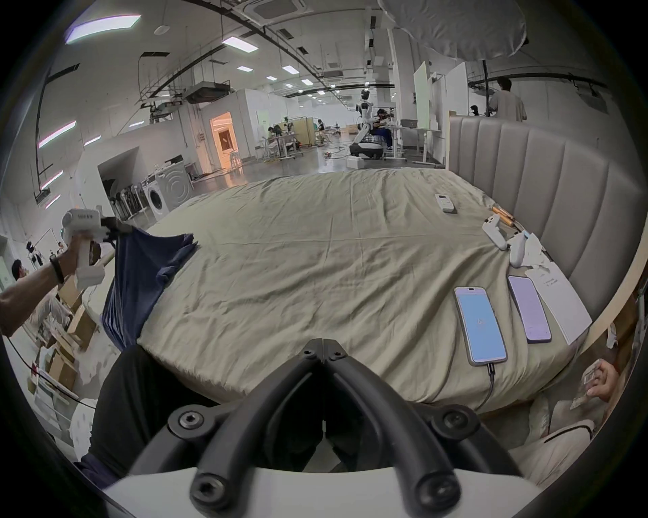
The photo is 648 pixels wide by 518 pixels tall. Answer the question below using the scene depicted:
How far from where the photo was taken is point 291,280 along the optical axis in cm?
38.2

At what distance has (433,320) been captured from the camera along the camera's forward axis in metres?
0.264

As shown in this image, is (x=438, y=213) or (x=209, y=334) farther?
(x=438, y=213)

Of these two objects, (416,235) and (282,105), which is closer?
(416,235)

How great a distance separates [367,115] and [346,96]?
12.085ft

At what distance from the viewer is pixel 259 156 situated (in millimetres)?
6036

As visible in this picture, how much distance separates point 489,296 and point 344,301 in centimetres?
28.1

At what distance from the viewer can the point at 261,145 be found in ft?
19.420

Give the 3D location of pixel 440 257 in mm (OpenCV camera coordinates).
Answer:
(256, -4, 372)

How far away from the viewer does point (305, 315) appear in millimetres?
310

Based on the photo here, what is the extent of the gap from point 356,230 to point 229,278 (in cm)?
34.1

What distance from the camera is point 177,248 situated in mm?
522

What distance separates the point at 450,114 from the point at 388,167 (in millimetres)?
2444

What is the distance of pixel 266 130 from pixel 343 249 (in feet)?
25.524

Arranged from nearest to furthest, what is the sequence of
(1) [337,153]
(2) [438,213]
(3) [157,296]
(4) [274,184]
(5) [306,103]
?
1. (3) [157,296]
2. (2) [438,213]
3. (4) [274,184]
4. (1) [337,153]
5. (5) [306,103]

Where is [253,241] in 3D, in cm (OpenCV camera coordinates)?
(-20.3, -5.0, 52.4)

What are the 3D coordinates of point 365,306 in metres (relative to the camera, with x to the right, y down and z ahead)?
(0.068, 0.079, 0.308)

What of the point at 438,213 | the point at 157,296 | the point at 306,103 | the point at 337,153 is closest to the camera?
the point at 157,296

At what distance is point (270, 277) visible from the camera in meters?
0.397

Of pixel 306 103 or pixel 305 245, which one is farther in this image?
pixel 306 103

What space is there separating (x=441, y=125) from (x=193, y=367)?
4204 mm

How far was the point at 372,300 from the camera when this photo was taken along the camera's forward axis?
0.316 metres

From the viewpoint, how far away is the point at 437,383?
0.187 meters
